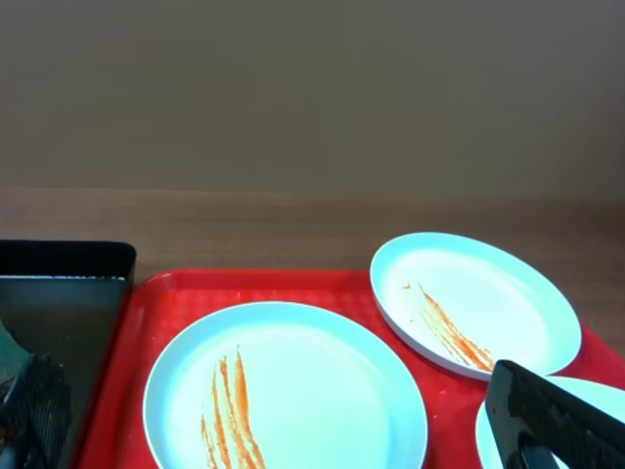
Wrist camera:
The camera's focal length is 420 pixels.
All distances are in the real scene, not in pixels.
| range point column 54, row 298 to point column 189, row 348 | 14cm |
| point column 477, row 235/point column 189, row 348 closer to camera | point column 189, row 348 |
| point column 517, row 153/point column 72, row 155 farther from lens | point column 517, row 153 |
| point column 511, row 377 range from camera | 9cm |
